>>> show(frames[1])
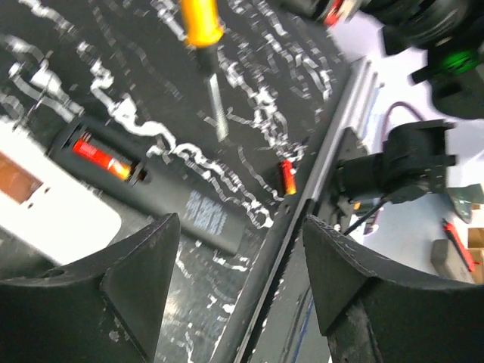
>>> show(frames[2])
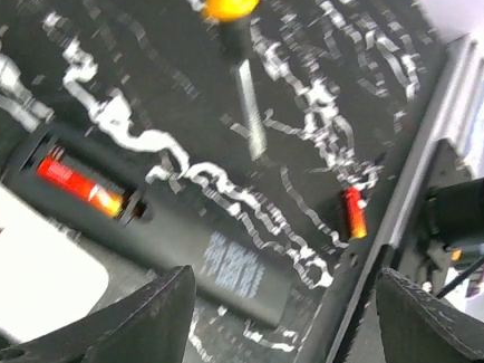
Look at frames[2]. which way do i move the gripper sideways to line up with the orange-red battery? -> left
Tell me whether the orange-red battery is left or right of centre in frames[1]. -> left
